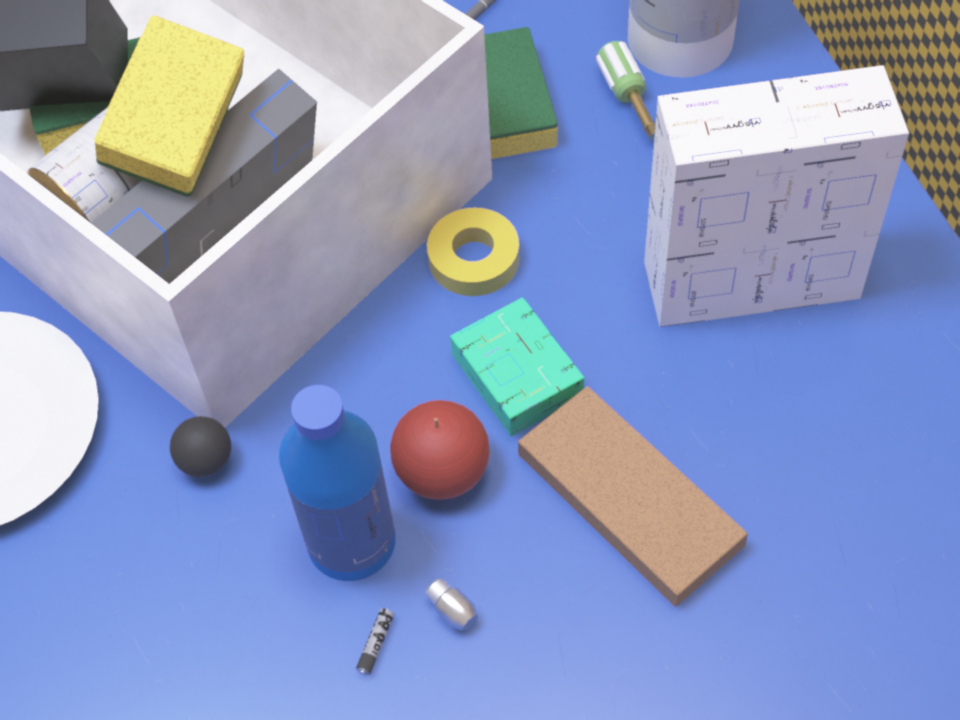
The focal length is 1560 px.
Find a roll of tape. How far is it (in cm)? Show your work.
Pixel: (475, 272)
Endpoints: (428, 252), (518, 252)
Apparent span = 518 - 428 = 90 px
Actual span ≈ 6.8 cm
Distance = focal length × actual span / apparent span = 1560 × 6.8 / 90 = 117.9 cm
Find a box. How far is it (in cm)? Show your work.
Pixel: (770, 193)
Endpoints: (648, 213), (894, 179)
Apparent span = √((894 - 648)² + (213 - 179)²) = 248 px
Actual span ≈ 17.0 cm
Distance = focal length × actual span / apparent span = 1560 × 17.0 / 248 = 106.9 cm
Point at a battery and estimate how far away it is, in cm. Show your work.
Pixel: (375, 641)
Endpoints: (361, 673), (388, 609)
Apparent span = √((388 - 361)² + (673 - 609)²) = 69 px
Actual span ≈ 4.6 cm
Distance = focal length × actual span / apparent span = 1560 × 4.6 / 69 = 104.0 cm
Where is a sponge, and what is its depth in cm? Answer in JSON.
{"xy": [517, 95], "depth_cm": 123.7}
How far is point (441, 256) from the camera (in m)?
1.17
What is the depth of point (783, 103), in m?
1.01
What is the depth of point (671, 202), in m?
1.03
